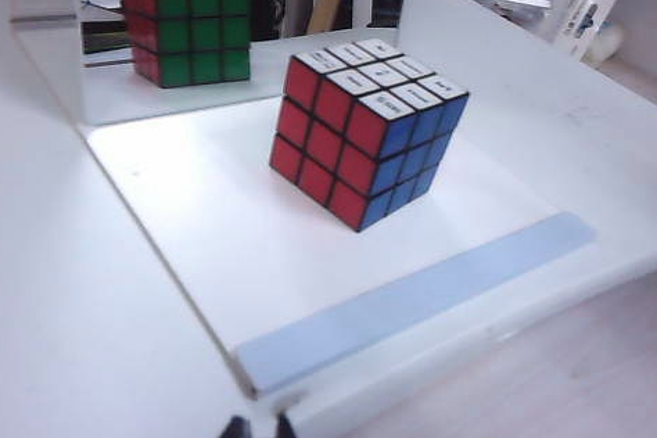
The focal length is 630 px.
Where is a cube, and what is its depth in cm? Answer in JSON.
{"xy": [366, 121], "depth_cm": 24.5}
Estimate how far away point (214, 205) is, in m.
0.26
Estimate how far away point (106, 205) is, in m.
0.25
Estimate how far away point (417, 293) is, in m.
0.25
